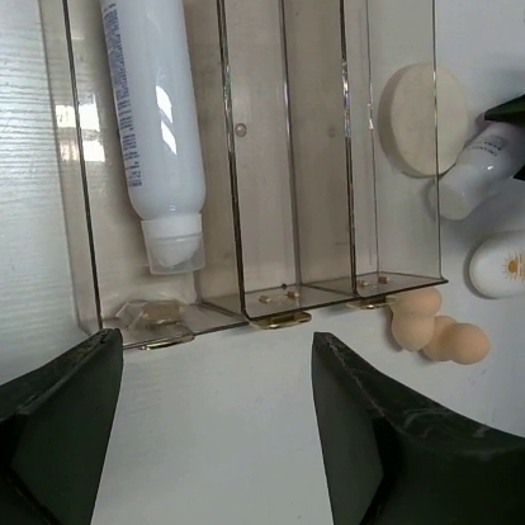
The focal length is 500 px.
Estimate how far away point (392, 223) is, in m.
0.399
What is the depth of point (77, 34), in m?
0.275
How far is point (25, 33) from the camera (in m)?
0.264
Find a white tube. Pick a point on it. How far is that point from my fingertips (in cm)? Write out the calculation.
Where the fingertips would meet: at (214, 342), depth ≈ 14.9 cm
White tube: at (142, 8), depth ≈ 24.5 cm
Ahead = object depth - fingertip depth = 24.5 - 14.9 = 9.6 cm
Right of the fingertips ≈ -3.9 cm
Down from the fingertips ≈ -15.5 cm
Straight-line distance = sqrt(ahead^2 + right^2 + down^2) = sqrt(9.6^2 + (-3.9)^2 + (-15.5)^2) = 18.6 cm
